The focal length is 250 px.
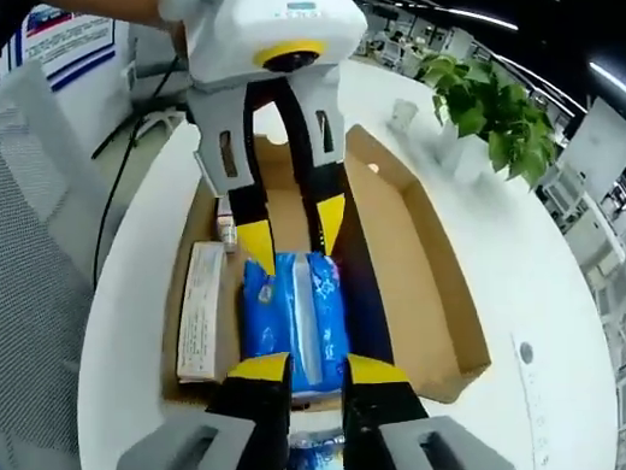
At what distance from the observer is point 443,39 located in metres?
4.067

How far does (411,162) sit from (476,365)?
0.444 m

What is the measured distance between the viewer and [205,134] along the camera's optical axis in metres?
0.118

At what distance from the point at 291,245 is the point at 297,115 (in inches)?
7.42

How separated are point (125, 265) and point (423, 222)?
0.398 m

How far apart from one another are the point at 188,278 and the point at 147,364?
0.105 meters

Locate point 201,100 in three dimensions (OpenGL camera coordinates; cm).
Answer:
(-5.7, 6.9, -10.8)

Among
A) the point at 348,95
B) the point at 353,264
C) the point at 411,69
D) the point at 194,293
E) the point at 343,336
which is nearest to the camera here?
the point at 194,293

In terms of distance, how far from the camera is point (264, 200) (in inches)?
5.76

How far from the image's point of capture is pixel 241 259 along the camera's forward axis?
0.911 ft

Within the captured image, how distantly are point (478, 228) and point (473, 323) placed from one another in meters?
0.269

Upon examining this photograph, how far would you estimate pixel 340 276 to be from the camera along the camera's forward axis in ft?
0.820

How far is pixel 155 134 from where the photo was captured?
5.476 ft

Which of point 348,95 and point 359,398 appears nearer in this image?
point 359,398

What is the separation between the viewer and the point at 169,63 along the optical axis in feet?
4.582

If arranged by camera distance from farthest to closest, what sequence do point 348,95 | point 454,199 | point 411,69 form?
point 411,69 → point 348,95 → point 454,199

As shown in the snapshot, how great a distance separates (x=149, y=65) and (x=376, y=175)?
6.724 ft

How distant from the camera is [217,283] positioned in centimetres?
19.1

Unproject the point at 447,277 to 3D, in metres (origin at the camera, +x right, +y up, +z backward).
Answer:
(0.172, -0.055, -0.291)

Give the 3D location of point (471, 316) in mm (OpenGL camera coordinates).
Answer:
(186, -96, -248)

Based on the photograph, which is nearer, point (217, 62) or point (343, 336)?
point (217, 62)

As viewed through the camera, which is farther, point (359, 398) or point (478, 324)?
point (478, 324)

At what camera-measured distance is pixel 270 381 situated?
0.081 metres
